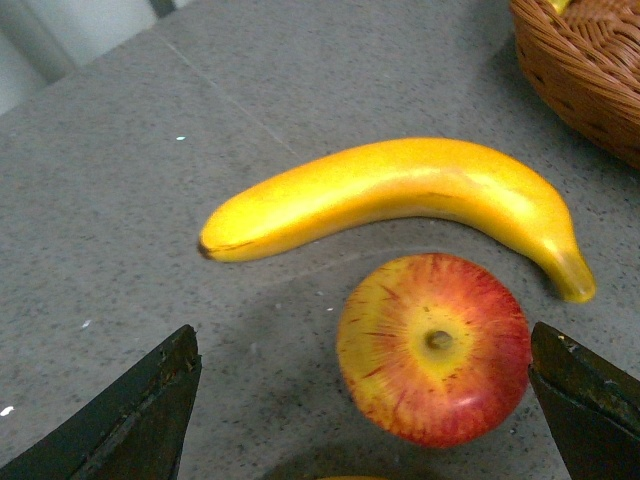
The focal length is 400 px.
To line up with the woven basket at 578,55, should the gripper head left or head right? right
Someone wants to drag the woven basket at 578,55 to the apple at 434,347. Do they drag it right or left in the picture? left
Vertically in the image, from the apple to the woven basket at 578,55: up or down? up
